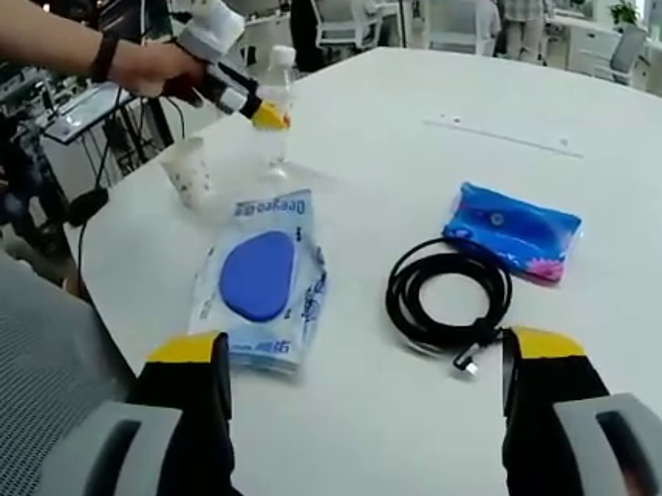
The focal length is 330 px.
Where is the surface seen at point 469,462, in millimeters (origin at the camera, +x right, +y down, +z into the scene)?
(83, 145, 166)

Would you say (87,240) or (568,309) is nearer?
(568,309)

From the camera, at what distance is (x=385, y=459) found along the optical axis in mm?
181

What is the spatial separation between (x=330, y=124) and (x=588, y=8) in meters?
5.680

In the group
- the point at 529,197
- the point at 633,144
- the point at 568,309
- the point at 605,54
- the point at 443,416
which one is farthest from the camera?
the point at 605,54

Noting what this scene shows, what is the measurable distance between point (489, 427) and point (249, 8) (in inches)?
241.84

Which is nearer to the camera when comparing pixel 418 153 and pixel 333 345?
pixel 333 345

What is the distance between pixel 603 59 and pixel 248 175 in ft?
9.240

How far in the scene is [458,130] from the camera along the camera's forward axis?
481 mm

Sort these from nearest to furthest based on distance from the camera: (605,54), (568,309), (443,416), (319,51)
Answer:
(443,416)
(568,309)
(605,54)
(319,51)

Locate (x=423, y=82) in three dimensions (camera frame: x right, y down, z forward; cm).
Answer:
(21.6, -39.0, 68.2)

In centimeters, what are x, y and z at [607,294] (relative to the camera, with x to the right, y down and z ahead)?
(24.9, 5.5, 22.0)

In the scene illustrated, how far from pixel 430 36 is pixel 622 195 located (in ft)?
7.964

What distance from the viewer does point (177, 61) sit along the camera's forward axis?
11.91 inches

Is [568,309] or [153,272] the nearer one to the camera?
[568,309]

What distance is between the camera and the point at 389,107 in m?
0.586

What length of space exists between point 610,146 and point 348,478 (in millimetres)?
595

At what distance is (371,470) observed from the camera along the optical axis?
0.177 meters

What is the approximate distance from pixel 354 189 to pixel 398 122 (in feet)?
0.683

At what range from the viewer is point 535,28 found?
1671 millimetres

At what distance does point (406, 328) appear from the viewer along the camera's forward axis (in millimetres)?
243

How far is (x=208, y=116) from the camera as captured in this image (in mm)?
1948

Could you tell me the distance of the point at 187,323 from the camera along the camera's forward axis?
29.0cm
